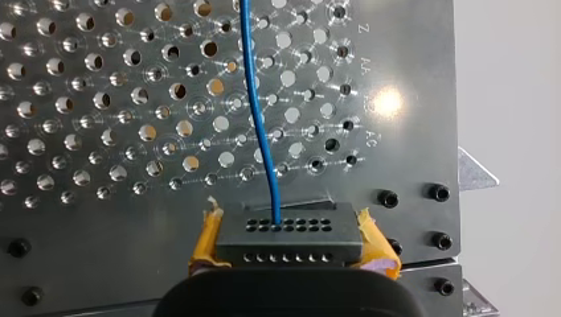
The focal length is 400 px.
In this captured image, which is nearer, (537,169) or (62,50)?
(62,50)

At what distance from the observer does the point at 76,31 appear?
0.205 m

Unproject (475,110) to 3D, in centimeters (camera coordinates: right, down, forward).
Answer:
(12.5, -3.8, 25.8)

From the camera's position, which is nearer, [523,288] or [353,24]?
[353,24]

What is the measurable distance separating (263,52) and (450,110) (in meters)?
0.109

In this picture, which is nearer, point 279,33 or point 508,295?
point 279,33

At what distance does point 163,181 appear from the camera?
22.3 cm

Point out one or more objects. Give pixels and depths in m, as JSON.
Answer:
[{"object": "table", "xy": [387, 102], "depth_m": 0.222}]

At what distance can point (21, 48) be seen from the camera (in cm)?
20.5

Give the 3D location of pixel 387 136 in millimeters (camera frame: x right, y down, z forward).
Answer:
(59, -19, 226)

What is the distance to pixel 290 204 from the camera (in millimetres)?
230

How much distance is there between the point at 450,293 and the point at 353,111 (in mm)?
127

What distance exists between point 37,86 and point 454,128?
8.98 inches

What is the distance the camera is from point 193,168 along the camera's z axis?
22.3 cm

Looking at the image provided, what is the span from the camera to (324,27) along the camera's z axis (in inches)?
8.34

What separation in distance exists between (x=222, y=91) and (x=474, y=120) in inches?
6.42

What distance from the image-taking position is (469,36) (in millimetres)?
247

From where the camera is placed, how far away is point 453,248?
24.1 cm
